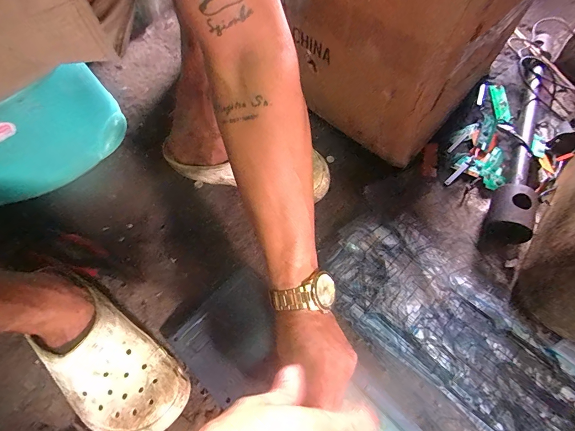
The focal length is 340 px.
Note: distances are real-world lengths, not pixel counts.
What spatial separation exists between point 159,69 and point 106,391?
21.82 inches

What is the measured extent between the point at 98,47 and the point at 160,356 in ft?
1.213

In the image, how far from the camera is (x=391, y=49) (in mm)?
394

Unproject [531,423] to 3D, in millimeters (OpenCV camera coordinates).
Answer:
(286, 244, 404)

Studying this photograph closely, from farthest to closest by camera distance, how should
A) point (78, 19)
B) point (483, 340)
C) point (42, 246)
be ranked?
1. point (42, 246)
2. point (483, 340)
3. point (78, 19)

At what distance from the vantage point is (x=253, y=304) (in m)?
0.481

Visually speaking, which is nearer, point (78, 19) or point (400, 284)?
point (78, 19)

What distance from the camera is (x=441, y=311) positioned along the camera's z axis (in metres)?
0.467

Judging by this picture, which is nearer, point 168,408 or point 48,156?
point 168,408

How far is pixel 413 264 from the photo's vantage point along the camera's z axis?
498 millimetres

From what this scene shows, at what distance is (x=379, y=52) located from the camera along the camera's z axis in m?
0.407

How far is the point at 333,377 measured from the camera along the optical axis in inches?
12.18

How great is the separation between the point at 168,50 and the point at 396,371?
696 millimetres

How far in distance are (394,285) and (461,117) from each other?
13.56 inches

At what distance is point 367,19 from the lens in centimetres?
38.4

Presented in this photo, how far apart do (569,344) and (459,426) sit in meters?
0.175

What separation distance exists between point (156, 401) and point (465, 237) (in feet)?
1.539

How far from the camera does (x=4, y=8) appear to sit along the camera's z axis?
337mm

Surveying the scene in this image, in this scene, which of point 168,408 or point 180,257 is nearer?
point 168,408

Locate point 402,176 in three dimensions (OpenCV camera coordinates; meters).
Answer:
(0.193, -0.065, 0.580)

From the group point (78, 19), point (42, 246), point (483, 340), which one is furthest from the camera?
point (42, 246)

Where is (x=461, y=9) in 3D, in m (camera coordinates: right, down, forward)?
(0.159, -0.189, 0.315)

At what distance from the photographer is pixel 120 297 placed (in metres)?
0.484
